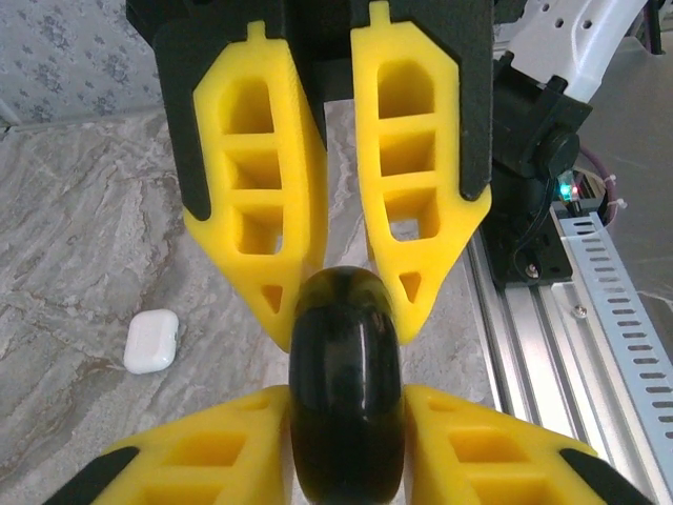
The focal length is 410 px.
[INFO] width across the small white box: 4.5 cm.
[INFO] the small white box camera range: 36.7 cm.
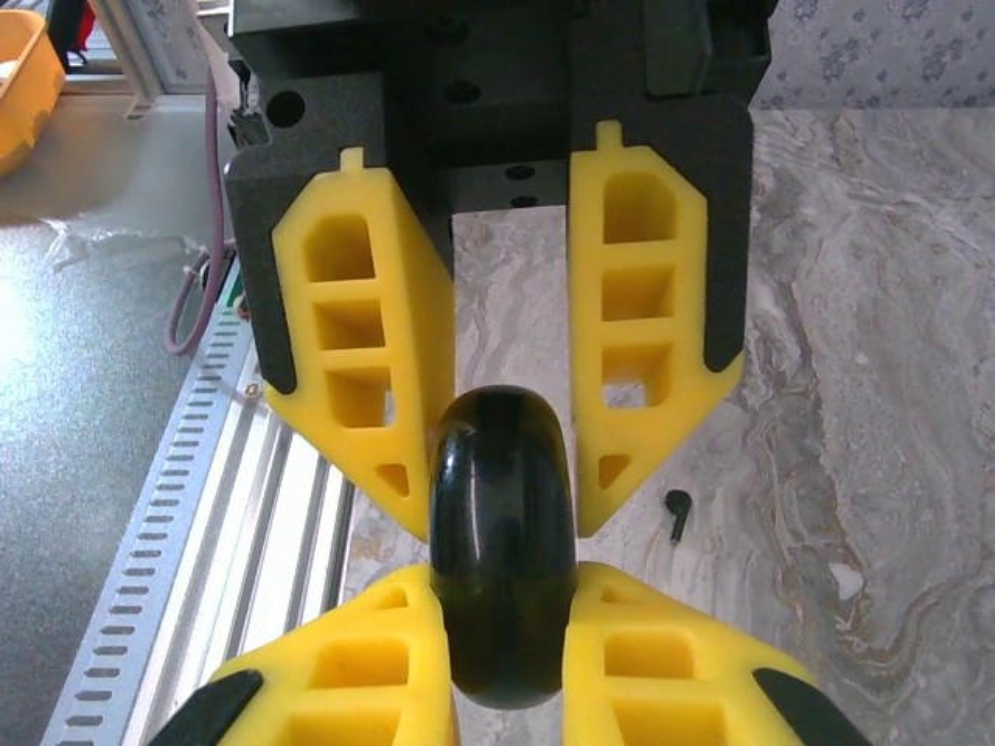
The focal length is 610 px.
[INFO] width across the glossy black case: 1.9 cm.
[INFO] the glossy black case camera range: 7.6 cm.
